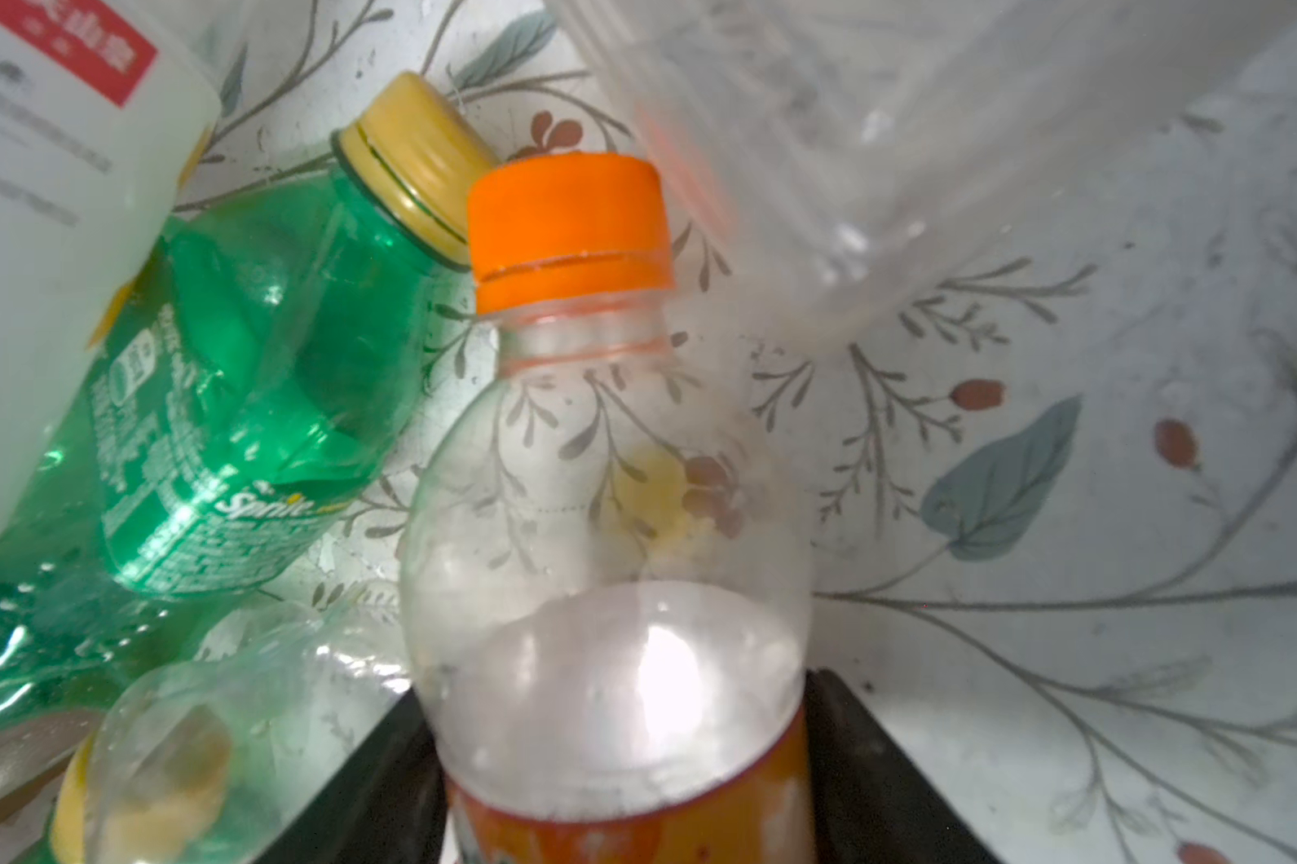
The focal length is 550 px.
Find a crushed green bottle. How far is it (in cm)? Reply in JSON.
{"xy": [249, 393], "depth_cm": 9.4}
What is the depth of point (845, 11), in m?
0.10
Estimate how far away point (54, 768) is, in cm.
13.0
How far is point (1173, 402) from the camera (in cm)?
9.2
